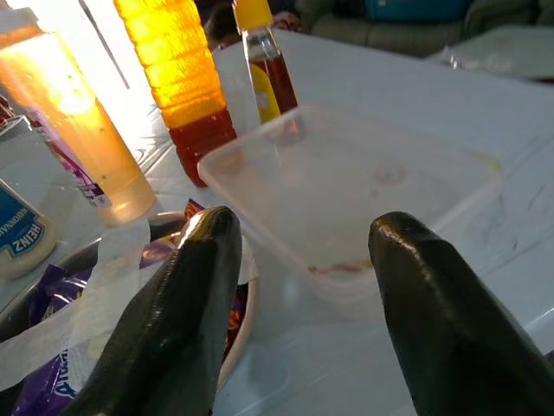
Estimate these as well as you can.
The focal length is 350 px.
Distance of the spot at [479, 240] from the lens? 0.200m
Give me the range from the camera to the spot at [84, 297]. 0.181m
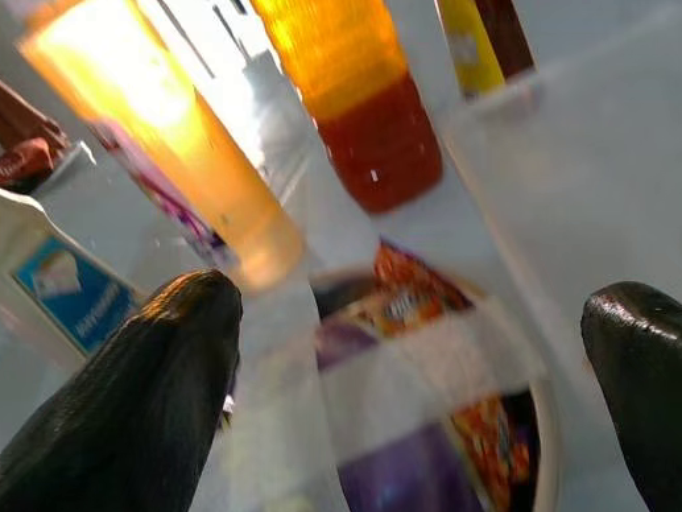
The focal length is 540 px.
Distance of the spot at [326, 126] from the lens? 0.259m
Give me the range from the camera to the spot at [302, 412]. 0.154m
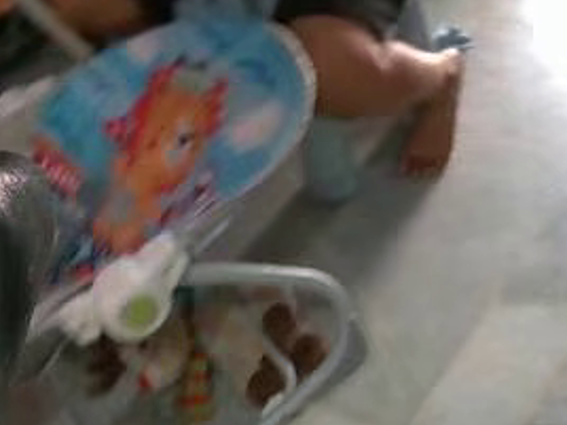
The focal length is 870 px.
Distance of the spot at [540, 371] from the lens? 1.000m
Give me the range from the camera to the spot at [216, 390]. 1.021m
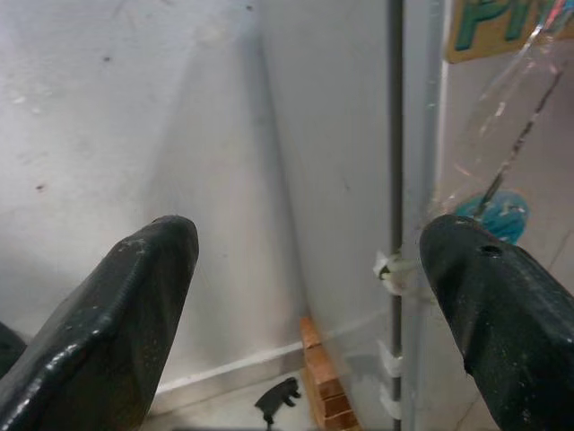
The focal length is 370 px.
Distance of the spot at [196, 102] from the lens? 0.603m
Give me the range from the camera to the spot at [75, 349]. 0.053m
